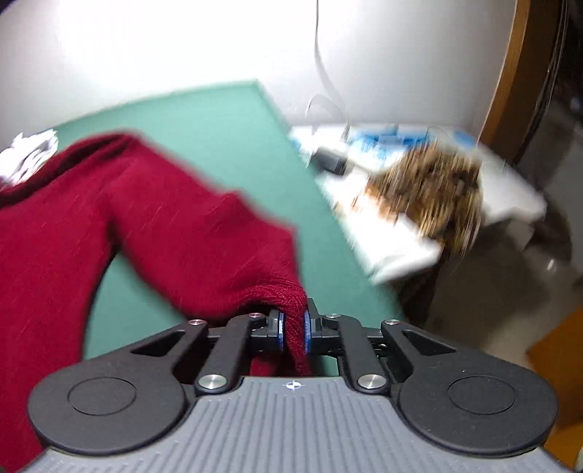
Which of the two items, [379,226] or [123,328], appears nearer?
[123,328]

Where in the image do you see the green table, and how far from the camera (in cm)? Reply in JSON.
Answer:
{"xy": [218, 116], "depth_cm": 39.0}

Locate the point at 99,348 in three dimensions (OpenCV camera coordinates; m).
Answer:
(-0.125, 0.068, 0.136)

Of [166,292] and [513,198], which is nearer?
[166,292]

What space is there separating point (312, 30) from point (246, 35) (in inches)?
5.94

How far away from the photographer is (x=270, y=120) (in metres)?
0.38

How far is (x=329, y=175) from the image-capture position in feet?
1.62

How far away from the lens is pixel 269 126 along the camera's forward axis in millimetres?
366

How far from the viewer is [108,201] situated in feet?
0.67

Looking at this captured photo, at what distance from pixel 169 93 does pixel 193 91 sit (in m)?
0.06

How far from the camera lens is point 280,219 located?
233 mm

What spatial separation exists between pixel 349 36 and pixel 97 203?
2.083 ft

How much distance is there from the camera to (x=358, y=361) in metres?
0.07

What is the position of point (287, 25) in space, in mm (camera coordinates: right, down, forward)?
(-11, -484, 467)

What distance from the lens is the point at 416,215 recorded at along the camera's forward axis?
1.386 feet

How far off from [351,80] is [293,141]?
0.41m

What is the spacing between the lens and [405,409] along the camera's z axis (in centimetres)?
4.7

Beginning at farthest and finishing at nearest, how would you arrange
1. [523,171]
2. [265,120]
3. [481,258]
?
[481,258] > [523,171] > [265,120]
